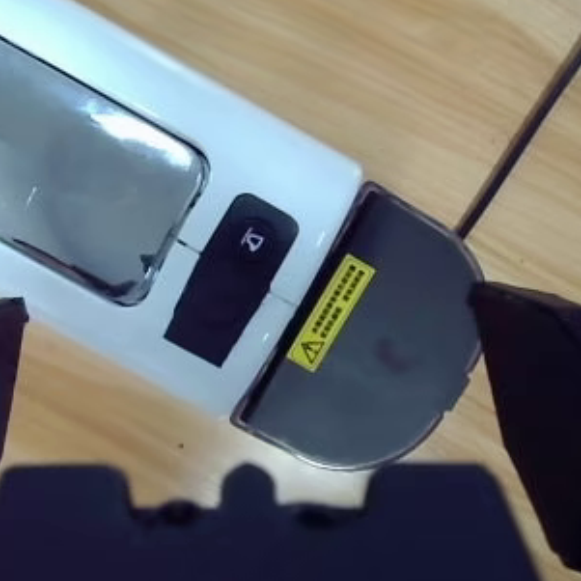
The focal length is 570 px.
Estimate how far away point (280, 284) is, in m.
0.160
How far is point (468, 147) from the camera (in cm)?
36.9
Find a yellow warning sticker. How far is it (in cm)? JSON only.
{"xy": [348, 284], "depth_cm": 21.3}
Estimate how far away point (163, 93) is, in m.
0.167
